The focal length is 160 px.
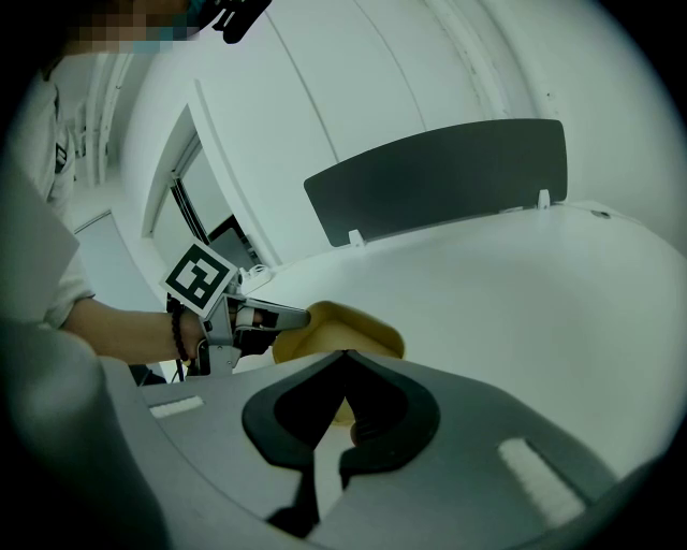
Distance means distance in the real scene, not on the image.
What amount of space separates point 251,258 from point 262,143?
0.51 meters

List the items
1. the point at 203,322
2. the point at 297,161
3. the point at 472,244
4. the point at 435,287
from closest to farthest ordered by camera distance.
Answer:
1. the point at 203,322
2. the point at 435,287
3. the point at 472,244
4. the point at 297,161

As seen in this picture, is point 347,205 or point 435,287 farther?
point 347,205

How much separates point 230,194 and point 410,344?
889 millimetres

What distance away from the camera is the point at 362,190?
41.8 centimetres

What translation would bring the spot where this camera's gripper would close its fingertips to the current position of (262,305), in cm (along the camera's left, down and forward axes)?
(9.3, -1.3, 7.5)

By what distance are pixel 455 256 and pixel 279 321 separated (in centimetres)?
33.6

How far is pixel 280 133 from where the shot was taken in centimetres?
46.3

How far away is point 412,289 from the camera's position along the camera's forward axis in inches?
10.62

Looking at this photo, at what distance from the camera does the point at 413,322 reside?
0.22 meters

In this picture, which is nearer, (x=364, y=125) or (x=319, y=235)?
(x=364, y=125)

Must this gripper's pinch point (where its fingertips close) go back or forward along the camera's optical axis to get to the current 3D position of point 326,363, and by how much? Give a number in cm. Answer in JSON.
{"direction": "back", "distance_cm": 2.0}

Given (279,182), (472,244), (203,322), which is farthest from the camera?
(279,182)

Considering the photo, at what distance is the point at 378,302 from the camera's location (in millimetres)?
279

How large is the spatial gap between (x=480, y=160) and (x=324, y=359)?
0.52 meters

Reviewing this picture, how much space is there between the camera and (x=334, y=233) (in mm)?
518

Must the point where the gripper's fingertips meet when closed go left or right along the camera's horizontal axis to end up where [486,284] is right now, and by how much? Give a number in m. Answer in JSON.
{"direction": "right", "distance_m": 0.229}

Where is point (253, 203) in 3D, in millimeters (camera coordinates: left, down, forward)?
(418, -315, 650)

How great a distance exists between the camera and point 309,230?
2.157 ft

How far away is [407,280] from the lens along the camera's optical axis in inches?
11.54

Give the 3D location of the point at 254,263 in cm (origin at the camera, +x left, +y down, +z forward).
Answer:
(44.3, -4.4, 73.3)

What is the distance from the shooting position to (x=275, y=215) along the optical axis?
658 mm

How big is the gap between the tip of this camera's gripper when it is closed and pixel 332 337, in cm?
13.8

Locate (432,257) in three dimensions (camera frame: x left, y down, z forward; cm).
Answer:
(-18.5, -3.3, 32.2)

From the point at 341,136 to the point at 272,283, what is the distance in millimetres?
556

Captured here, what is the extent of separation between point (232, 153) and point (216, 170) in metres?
0.12
